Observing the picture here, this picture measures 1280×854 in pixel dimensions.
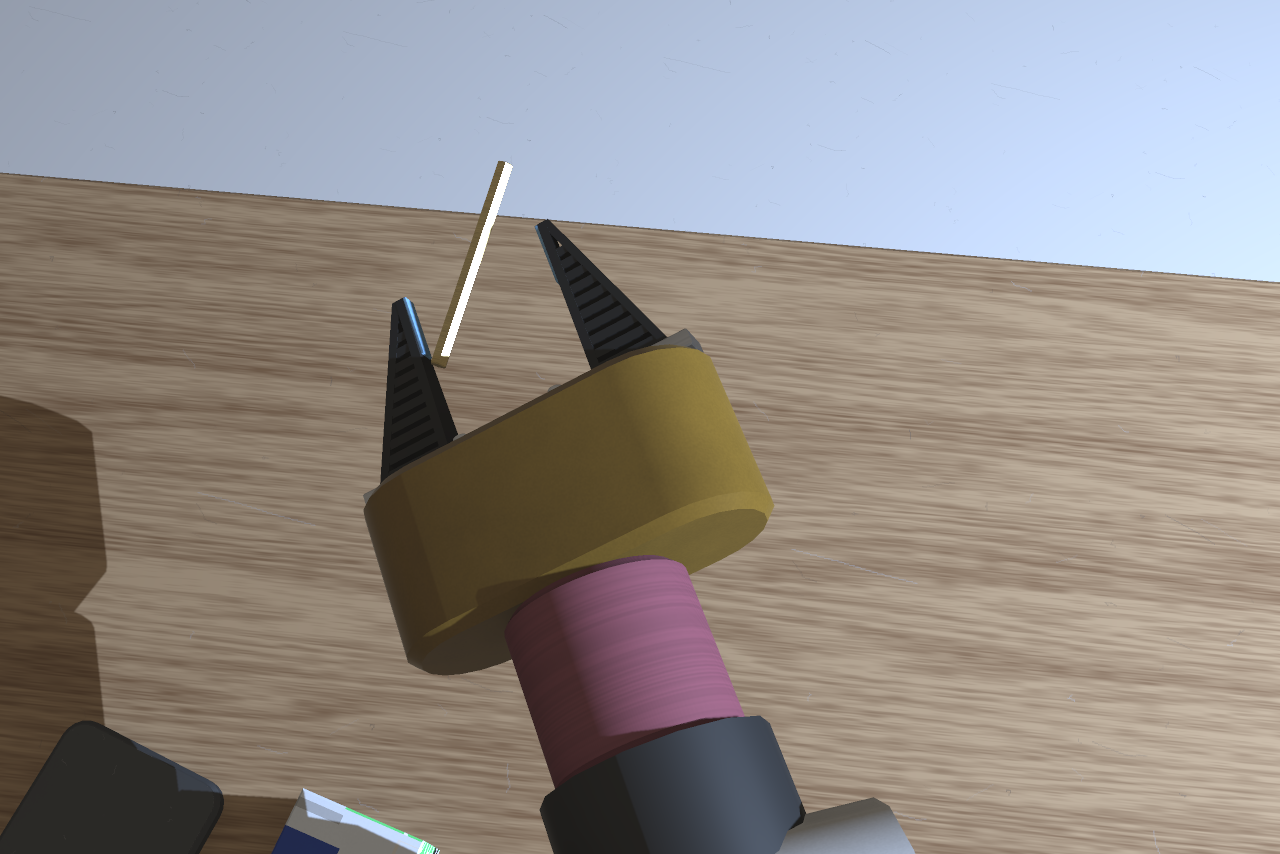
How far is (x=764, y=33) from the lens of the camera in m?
1.52

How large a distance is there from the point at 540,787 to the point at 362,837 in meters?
0.08

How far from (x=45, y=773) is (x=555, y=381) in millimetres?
257

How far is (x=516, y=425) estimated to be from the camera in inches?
16.91

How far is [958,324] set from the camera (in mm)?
629

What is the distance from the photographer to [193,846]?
0.54 metres

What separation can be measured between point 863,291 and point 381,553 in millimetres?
282

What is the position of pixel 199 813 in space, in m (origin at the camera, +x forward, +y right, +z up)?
(0.548, -0.169, -0.149)

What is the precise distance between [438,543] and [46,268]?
0.32m

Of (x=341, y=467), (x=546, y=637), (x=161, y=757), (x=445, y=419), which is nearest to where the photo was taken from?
(x=546, y=637)

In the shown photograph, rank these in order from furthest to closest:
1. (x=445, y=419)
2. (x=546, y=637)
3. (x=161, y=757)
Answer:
(x=161, y=757), (x=445, y=419), (x=546, y=637)

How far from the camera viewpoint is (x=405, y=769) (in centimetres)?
56.1

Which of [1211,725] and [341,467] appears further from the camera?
[341,467]

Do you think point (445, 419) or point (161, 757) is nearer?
point (445, 419)

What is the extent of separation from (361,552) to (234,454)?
0.237 ft

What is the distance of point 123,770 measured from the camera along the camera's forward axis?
21.82 inches

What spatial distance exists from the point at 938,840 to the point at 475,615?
234 millimetres

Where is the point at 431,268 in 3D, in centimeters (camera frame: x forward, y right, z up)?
(64.2, -9.4, 7.1)

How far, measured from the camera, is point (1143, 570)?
1.928 feet

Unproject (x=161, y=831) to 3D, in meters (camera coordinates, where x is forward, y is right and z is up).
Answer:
(0.546, -0.183, -0.155)

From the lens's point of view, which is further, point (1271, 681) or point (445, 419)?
point (1271, 681)

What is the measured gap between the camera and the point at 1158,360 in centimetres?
62.2

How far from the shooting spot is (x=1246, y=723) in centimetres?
56.5
